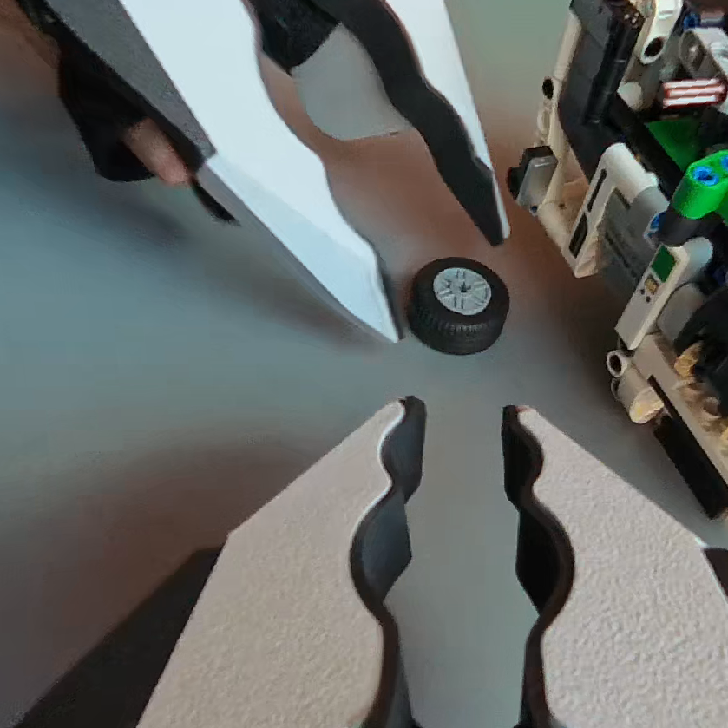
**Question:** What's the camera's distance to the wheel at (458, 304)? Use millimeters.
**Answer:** around 214 mm

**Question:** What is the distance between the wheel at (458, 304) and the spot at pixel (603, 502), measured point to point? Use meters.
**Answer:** around 0.123 m

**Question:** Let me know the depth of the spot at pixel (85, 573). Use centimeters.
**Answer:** around 17.2 cm

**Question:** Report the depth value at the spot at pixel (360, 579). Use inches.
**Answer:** around 3.5 in

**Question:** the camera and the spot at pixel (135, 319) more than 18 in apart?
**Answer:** nope

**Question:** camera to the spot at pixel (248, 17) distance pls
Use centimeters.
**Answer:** around 18.1 cm

